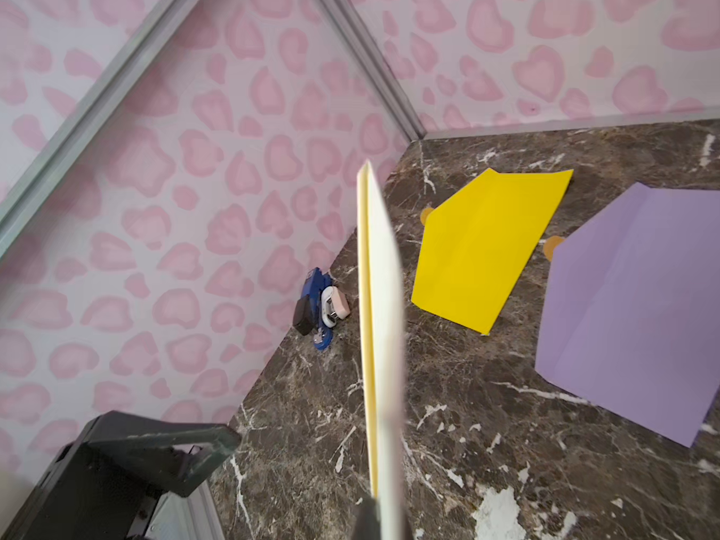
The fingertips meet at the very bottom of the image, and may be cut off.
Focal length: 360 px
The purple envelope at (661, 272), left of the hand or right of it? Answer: right
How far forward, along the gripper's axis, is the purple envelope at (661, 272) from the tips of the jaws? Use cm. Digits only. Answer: 25
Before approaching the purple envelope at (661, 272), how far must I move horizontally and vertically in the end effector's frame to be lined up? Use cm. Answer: 26 to the right, 3 down
